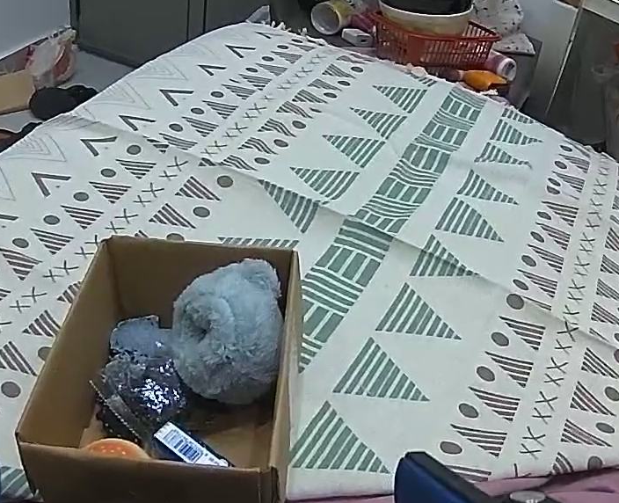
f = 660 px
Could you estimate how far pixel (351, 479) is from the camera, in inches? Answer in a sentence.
Its depth is about 17 inches.
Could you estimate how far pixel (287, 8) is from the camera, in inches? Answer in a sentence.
Its depth is about 43 inches.
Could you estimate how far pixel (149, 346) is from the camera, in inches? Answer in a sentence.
Its depth is about 19 inches.
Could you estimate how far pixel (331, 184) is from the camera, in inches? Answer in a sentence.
Its depth is about 28 inches.
